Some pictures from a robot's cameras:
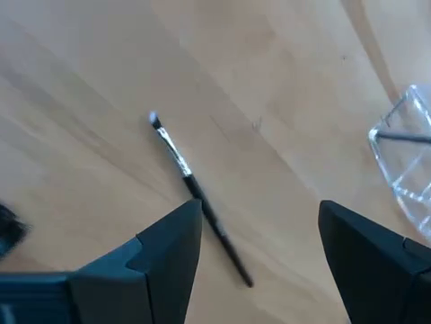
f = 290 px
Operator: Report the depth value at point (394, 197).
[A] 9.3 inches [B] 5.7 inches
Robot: [A]
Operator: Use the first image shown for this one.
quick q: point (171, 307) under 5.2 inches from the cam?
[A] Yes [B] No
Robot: [A]
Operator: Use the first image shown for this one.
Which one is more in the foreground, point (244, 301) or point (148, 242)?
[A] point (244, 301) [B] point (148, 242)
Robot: [B]
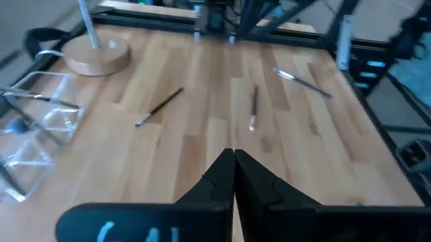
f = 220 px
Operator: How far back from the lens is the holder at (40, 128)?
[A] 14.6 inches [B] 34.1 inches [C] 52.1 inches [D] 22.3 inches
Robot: [A]
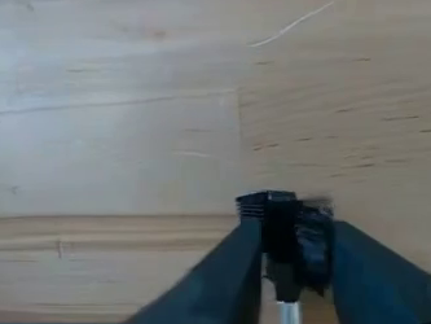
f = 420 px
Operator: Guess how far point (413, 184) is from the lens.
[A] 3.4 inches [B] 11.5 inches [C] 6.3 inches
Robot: [A]
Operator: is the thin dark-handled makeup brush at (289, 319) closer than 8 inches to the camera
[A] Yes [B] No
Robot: [A]
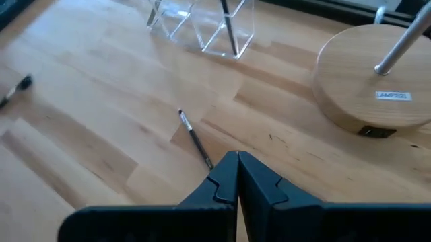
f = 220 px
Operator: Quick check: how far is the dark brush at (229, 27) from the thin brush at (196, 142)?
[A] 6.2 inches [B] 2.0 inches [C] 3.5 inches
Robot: [A]
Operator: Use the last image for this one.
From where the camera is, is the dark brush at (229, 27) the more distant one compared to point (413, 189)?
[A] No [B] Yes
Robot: [B]
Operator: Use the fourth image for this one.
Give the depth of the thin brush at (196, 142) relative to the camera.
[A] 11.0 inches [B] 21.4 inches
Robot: [A]
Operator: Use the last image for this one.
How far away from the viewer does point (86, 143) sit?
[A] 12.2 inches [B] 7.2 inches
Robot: [A]
